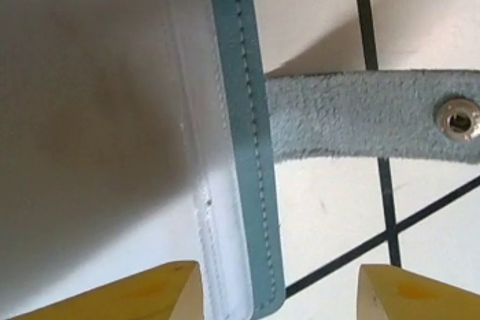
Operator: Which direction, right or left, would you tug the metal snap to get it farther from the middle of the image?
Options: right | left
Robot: right
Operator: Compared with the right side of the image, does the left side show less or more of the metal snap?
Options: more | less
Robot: less
